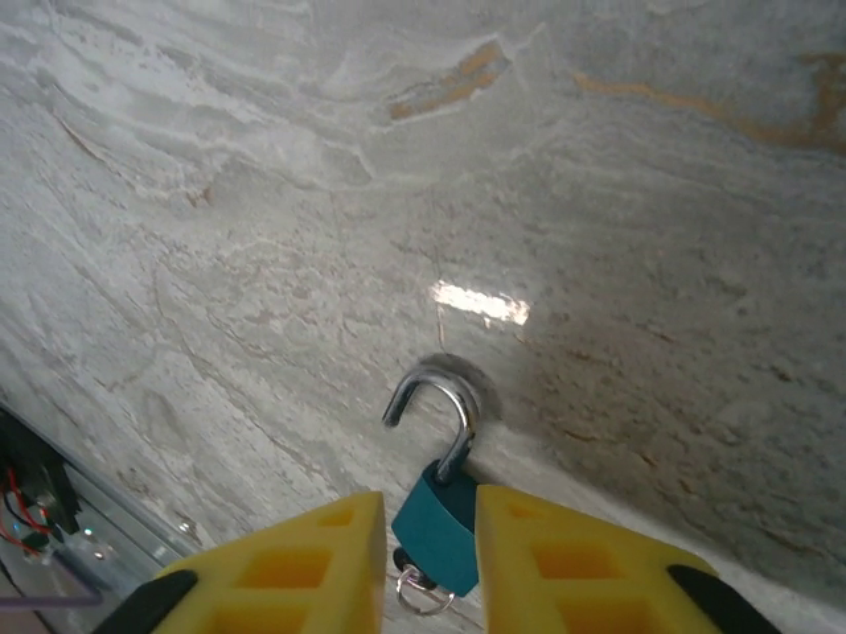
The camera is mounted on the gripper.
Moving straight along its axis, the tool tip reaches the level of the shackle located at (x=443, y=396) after 2.4 cm.
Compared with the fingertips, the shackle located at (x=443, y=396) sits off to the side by 0.3 cm right.
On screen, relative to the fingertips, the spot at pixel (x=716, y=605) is lower.
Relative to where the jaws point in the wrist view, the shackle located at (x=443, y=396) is 0.9 cm up.
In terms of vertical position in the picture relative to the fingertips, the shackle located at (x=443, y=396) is further up.
